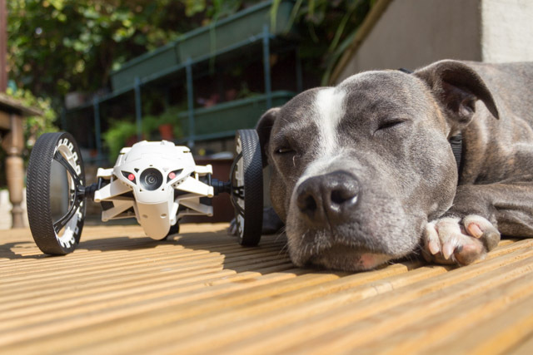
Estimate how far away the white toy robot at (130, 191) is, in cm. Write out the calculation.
Edge pixels: (26, 193), (263, 188)
Real size ≈ 19.9 cm
Apparent size = √((263 - 26)² + (193 - 188)²) = 237 px
Focal length ≈ 440 px
Distance from the camera = focal length · real size / apparent size = 440 · 19.9 / 237 = 36.9 cm
